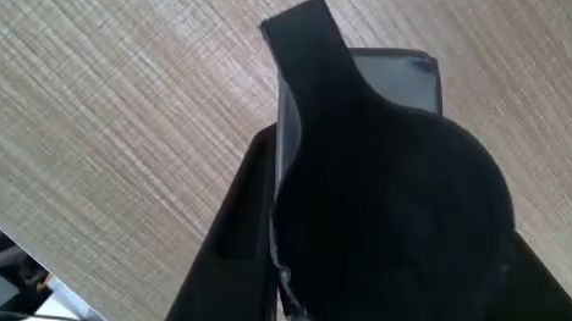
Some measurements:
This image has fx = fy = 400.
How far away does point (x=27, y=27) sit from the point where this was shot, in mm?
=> 177 mm
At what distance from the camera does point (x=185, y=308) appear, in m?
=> 0.074 m
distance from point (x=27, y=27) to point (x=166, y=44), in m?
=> 0.058 m
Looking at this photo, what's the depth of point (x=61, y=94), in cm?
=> 18.1 cm
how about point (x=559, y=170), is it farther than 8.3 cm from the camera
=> yep
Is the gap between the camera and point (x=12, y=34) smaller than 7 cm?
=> nope
